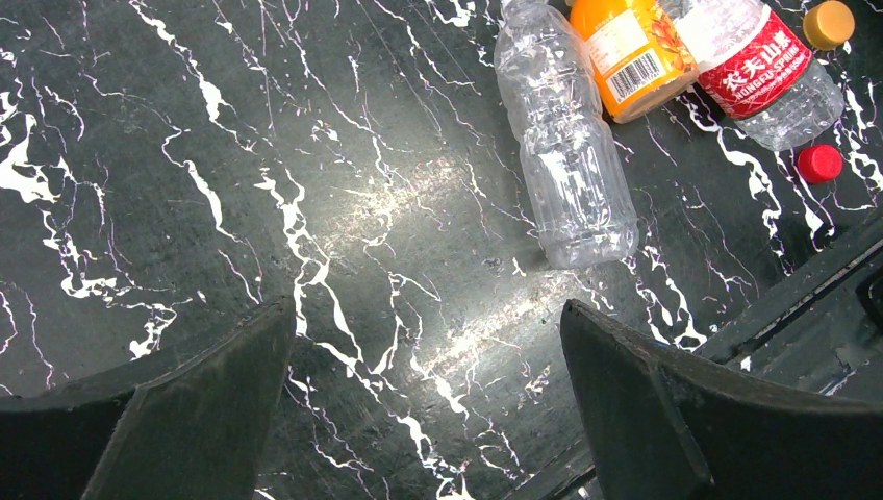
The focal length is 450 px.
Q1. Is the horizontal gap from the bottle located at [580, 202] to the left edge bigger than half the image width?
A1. yes

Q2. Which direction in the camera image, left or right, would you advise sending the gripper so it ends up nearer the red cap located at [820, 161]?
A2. right

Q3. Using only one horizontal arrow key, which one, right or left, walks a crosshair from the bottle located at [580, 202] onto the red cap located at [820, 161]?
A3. right

